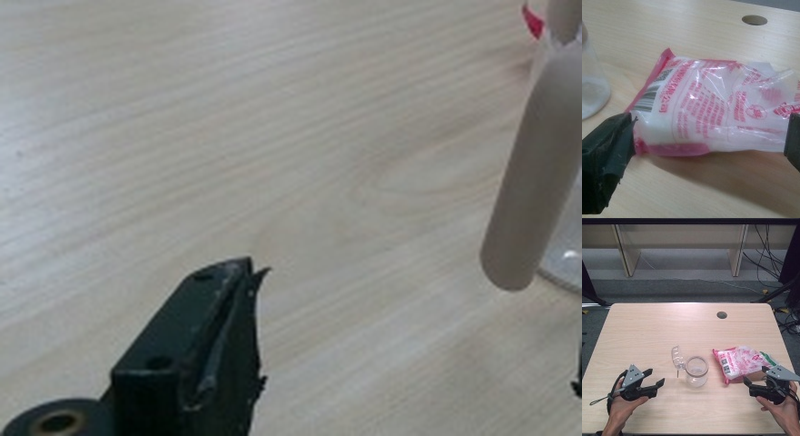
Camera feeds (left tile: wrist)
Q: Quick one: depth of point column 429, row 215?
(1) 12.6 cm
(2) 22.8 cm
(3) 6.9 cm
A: 2
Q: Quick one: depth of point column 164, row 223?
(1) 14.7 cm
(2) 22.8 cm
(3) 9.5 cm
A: 2
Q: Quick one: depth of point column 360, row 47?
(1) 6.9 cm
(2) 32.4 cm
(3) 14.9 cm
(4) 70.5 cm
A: 2
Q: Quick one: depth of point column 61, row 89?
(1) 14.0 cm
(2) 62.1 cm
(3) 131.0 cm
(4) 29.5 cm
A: 4
